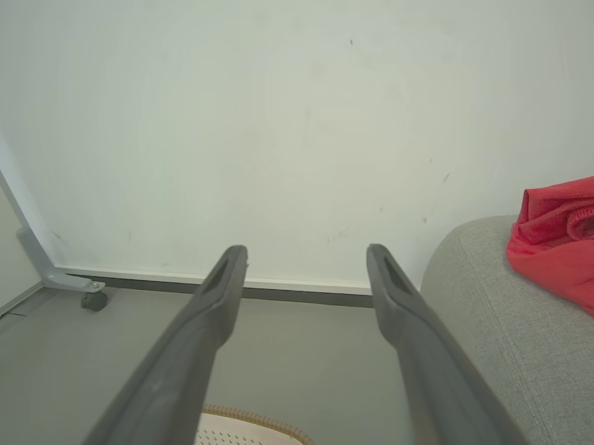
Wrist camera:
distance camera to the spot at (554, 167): 0.516 metres
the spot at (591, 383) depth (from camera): 0.195 metres
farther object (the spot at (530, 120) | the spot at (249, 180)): the spot at (249, 180)
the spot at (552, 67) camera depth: 0.459 metres
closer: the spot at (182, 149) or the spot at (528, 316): the spot at (528, 316)
